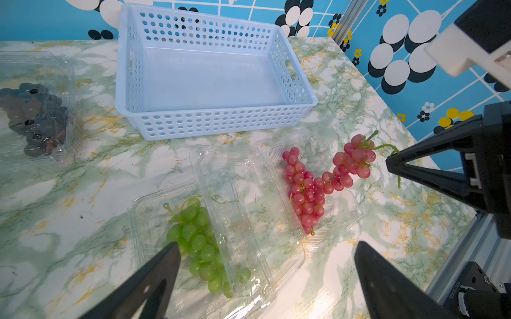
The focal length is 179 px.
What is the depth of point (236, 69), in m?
0.463
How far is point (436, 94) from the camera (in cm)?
54.5
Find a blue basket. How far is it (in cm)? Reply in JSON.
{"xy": [209, 124], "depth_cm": 32.4}
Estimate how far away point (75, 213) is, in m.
0.243
